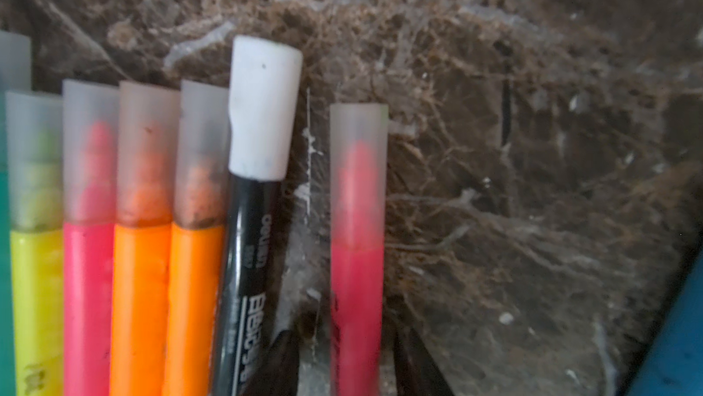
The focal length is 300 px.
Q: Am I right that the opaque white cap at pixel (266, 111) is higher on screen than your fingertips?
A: Yep.
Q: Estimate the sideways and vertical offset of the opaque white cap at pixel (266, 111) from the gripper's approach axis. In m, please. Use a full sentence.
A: The sideways and vertical offset from the gripper's axis to the opaque white cap at pixel (266, 111) is 0.020 m left and 0.069 m up.
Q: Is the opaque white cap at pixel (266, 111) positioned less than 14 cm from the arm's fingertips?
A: Yep
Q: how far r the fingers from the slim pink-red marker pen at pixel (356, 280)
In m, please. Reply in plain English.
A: Straight-line range from the fingertips to the slim pink-red marker pen at pixel (356, 280): 0.030 m.
